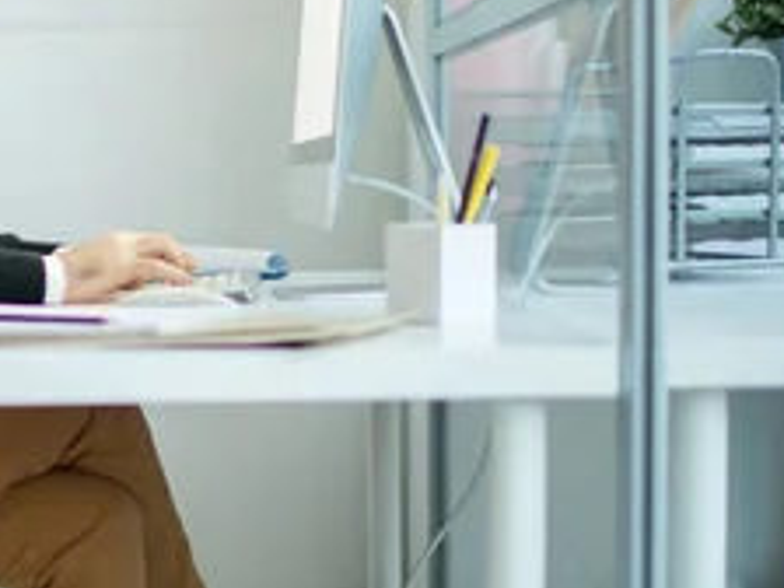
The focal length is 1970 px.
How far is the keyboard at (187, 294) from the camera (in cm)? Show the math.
Opposite edges: (114, 302), (242, 289)
Real span ≈ 11.6 cm
Span in the image = sqrt((242 - 114)^2 + (302 - 289)^2) = 129 px
Depth = focal length * real span / span in the image = 1970 * 11.6 / 129 = 177.1 cm
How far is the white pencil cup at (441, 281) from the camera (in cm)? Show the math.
Opposite edges: (450, 222), (450, 335)
Real span ≈ 8.5 cm
Span in the image = 335 - 222 = 113 px
Depth = focal length * real span / span in the image = 1970 * 8.5 / 113 = 148.2 cm
